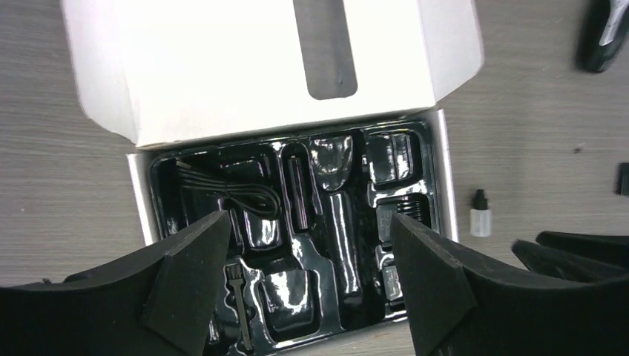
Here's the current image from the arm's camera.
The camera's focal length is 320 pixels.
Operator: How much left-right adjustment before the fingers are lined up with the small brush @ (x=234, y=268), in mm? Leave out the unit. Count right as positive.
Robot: -66
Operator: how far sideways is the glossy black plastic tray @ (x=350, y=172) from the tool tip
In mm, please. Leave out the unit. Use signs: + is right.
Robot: +37
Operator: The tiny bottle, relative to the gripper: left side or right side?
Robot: right
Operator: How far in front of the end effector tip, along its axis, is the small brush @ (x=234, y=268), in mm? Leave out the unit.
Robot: 37
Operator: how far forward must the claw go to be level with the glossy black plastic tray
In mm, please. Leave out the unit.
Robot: 117
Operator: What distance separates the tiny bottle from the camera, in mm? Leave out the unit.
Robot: 371
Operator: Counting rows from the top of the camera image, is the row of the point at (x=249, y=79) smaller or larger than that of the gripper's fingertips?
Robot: smaller
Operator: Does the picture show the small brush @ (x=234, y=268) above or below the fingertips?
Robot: below
